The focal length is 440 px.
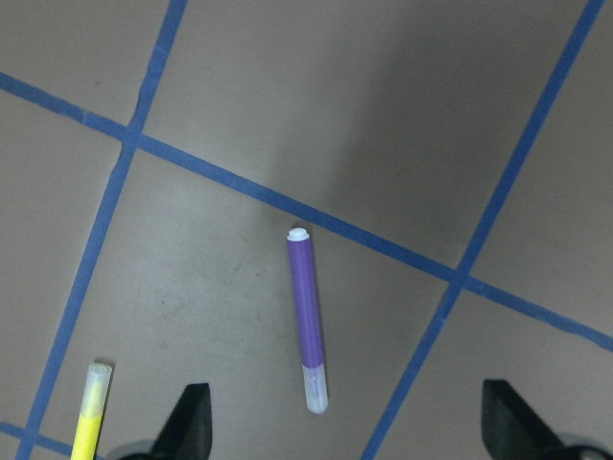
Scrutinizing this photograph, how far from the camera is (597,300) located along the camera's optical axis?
0.317 m

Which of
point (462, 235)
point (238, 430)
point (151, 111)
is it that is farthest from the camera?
point (238, 430)

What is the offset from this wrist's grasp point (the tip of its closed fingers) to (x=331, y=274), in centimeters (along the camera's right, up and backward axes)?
(0.3, 2.7, -14.8)

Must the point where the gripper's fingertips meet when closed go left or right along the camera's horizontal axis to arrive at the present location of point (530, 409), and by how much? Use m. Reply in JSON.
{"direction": "right", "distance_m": 0.050}

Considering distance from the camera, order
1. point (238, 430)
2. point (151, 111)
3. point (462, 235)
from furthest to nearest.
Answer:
point (238, 430) > point (462, 235) > point (151, 111)

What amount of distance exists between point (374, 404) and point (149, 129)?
251 mm

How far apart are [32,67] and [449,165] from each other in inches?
10.75

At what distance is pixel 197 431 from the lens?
0.424ft

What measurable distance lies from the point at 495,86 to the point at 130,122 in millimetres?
235

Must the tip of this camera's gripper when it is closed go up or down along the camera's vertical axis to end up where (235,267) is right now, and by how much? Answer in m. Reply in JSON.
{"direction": "up", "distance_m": 0.032}

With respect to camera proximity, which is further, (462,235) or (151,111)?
(462,235)

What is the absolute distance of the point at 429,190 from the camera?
0.297 m

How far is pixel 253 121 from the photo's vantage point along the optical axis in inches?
11.23

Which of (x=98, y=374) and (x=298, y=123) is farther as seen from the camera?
(x=98, y=374)

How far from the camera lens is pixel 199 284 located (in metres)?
0.307

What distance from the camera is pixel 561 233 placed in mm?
305

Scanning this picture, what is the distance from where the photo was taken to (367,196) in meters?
0.297

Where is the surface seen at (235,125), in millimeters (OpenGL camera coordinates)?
(-49, 67, -285)

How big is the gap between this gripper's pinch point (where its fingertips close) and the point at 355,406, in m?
0.187

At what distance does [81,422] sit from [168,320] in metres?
0.099

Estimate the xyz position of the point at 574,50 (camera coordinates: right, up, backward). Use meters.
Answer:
(0.167, 0.114, -0.280)

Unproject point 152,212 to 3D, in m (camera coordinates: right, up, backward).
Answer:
(-0.106, 0.011, -0.296)

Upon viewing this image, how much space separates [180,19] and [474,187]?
0.710 feet

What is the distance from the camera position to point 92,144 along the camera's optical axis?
28.6 centimetres

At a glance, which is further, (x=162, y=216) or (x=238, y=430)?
(x=238, y=430)

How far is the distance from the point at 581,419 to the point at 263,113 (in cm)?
32.8

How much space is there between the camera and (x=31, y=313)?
0.309 m
